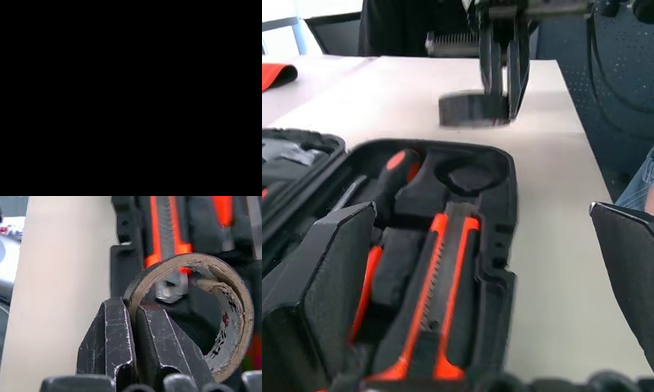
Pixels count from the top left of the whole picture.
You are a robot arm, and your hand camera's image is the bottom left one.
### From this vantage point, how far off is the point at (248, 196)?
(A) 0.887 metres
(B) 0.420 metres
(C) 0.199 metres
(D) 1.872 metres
C

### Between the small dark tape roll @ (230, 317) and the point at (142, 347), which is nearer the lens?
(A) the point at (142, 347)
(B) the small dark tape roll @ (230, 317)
A

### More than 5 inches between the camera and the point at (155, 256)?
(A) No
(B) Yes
B

